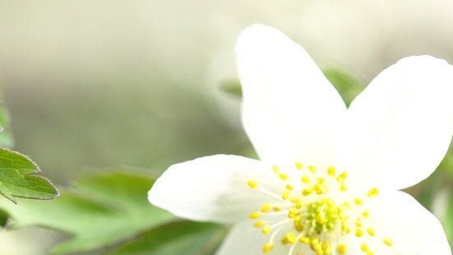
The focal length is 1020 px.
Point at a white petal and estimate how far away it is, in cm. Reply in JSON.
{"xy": [286, 100], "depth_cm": 10.2}
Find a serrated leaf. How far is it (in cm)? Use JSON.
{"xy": [95, 211], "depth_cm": 11.4}
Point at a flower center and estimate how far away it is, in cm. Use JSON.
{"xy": [316, 222], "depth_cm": 10.8}
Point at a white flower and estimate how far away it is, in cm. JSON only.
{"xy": [324, 197], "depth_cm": 10.8}
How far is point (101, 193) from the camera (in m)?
0.12
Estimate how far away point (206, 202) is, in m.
0.10
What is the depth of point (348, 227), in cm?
10.8
